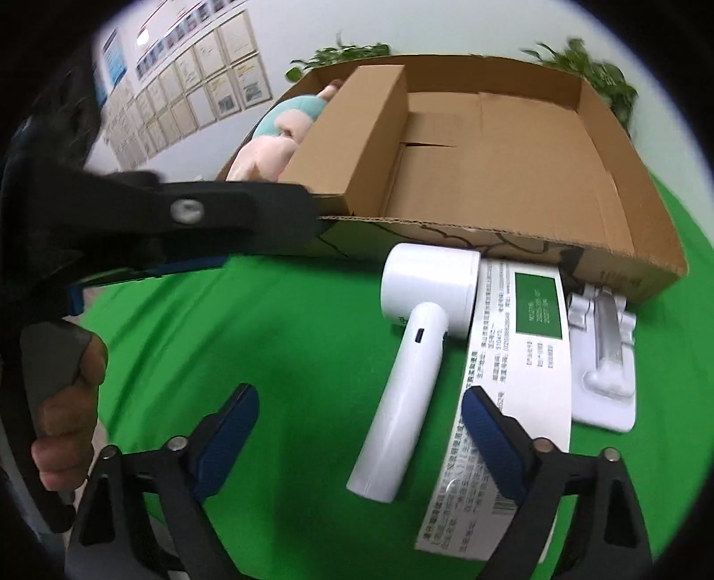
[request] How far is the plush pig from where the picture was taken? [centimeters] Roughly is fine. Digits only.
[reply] 27
